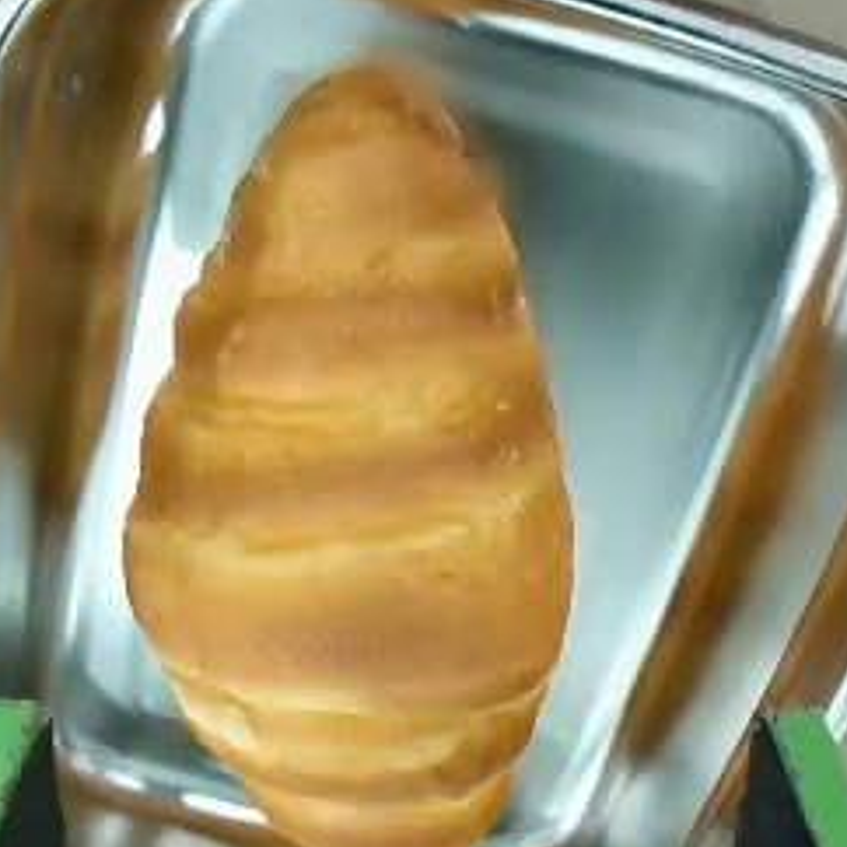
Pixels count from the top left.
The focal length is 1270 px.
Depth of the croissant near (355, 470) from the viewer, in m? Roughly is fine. Depth: 0.17 m.
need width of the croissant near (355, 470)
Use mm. The croissant near (355, 470): about 63 mm.
